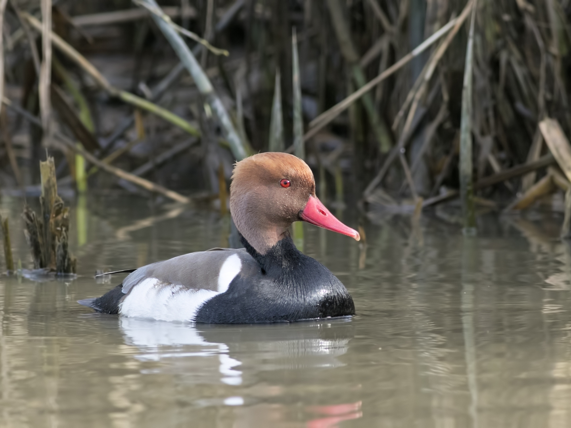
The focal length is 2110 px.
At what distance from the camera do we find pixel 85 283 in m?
12.7

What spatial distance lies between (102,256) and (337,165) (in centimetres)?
665

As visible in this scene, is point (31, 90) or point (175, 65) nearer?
point (31, 90)

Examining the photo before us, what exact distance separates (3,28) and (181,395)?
11.3 metres

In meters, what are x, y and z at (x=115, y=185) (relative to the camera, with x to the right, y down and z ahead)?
(-1.94, -0.33, 24.16)

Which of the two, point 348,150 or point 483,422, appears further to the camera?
point 348,150

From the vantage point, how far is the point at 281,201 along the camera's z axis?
10766 mm

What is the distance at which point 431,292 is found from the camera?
11.8 m

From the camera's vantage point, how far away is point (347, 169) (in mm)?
25166

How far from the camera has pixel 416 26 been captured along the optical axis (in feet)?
58.4

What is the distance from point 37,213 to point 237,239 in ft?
13.8

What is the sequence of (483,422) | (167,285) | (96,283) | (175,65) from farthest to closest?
(175,65) → (96,283) → (167,285) → (483,422)

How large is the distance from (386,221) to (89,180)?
719 centimetres

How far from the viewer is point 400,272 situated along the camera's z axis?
1319 centimetres

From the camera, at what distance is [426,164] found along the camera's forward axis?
18863 mm

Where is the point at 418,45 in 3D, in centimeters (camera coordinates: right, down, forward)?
(113, -143, 1785)

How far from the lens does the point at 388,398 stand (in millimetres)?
7403

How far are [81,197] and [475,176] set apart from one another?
467cm

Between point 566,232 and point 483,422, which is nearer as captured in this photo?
point 483,422

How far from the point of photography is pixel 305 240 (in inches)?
647

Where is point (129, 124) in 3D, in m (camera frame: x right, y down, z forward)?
(-1.63, -0.93, 22.00)

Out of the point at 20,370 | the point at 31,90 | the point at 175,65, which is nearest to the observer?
the point at 20,370

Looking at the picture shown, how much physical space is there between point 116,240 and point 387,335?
269 inches
